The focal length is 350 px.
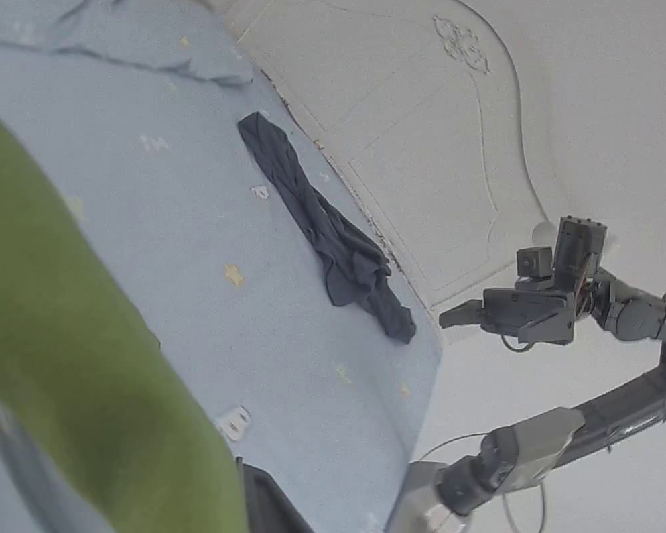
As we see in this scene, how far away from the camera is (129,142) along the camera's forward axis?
420mm

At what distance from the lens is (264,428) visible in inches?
14.29

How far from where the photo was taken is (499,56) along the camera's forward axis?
3.050 ft

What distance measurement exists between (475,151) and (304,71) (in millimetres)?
623

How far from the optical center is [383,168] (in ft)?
3.677

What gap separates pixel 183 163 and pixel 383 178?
2.458ft

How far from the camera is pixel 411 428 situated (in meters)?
0.653

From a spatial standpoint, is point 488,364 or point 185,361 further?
point 488,364

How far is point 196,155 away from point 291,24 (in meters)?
0.910

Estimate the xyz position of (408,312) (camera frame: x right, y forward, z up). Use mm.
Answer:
(177, 828, -103)

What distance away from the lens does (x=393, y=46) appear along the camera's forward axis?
102.9 cm

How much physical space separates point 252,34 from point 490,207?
1039 millimetres

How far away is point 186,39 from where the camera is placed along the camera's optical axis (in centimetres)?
65.5

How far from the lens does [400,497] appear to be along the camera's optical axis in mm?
508

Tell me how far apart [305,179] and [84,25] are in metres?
0.524

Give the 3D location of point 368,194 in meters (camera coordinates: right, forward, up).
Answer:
(0.120, 1.153, 0.231)

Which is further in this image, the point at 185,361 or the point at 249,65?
the point at 249,65

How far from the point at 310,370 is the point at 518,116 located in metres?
0.926

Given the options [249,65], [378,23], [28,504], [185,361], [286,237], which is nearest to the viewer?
[28,504]

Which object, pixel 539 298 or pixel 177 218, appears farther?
pixel 177 218

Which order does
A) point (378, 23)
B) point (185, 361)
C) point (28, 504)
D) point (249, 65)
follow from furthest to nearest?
point (378, 23)
point (249, 65)
point (185, 361)
point (28, 504)

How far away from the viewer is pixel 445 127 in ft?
3.374

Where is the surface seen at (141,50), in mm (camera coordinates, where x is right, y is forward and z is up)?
(-340, 543, 433)
